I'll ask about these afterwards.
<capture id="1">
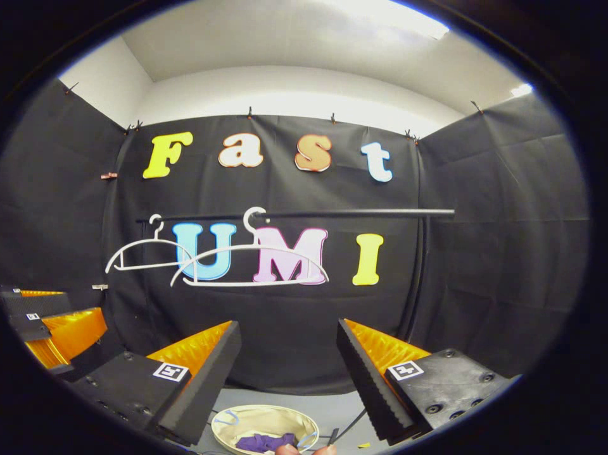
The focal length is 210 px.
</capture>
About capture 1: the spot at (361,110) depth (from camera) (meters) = 1.367
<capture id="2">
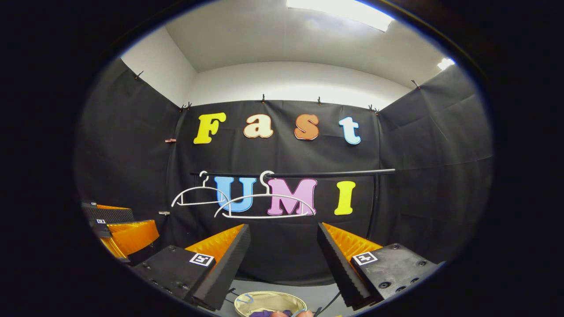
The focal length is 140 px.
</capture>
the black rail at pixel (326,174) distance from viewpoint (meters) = 0.411
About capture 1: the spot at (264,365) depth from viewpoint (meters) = 0.849
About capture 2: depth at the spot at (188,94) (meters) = 1.481
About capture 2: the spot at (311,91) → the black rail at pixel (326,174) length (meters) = 1.469
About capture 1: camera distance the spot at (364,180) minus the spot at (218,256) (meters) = 0.171
